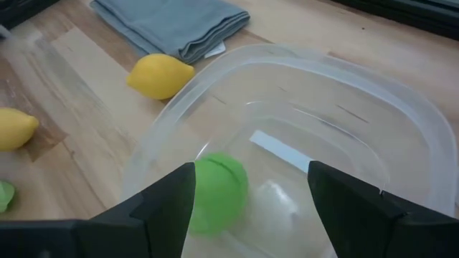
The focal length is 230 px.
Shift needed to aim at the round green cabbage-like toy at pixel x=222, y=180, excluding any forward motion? left by 0.015 m, then down by 0.014 m
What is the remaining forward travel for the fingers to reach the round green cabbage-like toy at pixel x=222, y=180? 0.013 m
